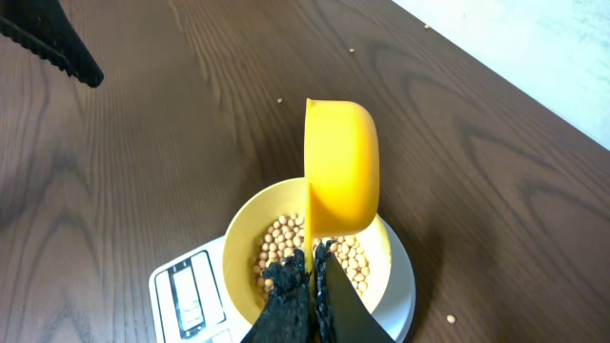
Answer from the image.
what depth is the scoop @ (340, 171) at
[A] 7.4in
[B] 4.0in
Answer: [B] 4.0in
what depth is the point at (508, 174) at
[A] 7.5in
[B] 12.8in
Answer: [B] 12.8in
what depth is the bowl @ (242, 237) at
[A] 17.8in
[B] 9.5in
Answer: [B] 9.5in
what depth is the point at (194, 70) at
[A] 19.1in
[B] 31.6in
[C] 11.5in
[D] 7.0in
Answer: [A] 19.1in
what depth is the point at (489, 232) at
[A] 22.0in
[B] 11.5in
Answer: [B] 11.5in
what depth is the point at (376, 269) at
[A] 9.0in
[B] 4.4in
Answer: [A] 9.0in
